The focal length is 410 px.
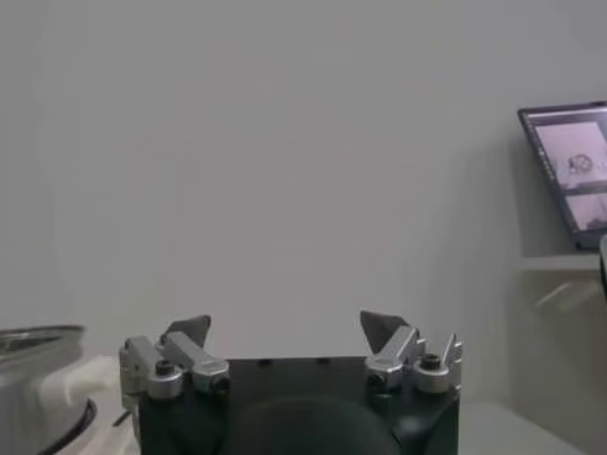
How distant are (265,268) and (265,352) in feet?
0.449

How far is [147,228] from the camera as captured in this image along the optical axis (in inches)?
25.20

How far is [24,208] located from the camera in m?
0.620

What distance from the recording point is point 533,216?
75.5 centimetres

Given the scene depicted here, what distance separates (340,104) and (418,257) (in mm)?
297

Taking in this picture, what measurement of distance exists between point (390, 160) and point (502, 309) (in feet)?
1.073

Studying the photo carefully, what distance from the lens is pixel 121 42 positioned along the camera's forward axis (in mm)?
664

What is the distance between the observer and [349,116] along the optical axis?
2.351 ft

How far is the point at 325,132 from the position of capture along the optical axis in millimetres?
706

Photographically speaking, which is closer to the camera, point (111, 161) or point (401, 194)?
point (111, 161)

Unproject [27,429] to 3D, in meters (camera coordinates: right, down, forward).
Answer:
(-0.184, 0.135, 0.255)

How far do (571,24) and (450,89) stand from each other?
0.922ft

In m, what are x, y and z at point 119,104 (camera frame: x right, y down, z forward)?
(-0.304, -0.203, 0.653)

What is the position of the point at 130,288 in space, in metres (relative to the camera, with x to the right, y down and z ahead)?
(-0.276, 0.098, 0.630)

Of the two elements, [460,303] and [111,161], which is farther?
[460,303]

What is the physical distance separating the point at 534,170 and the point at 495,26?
0.903 ft

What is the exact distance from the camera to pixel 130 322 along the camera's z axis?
2.053ft

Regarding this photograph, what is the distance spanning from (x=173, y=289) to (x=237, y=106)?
321mm

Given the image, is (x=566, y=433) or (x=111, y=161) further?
(x=566, y=433)

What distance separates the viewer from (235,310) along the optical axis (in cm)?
65.3

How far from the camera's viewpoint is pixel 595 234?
2.130ft
